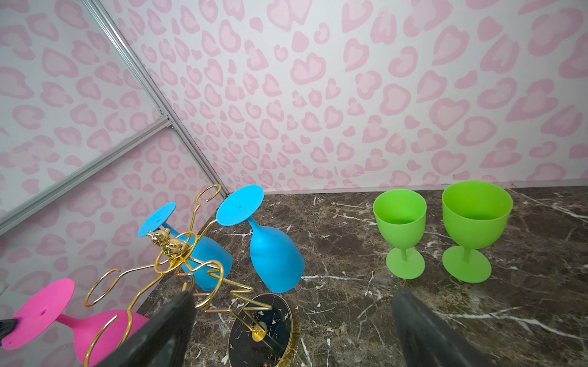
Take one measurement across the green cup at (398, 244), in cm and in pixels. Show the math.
Real size ≈ 18.5 cm
Edges: (397, 276), (400, 189)
Apparent size = √((400 − 397)² + (276 − 189)²) = 87 px
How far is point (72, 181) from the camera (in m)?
0.580
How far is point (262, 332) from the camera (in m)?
0.438
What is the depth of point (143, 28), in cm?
64.8
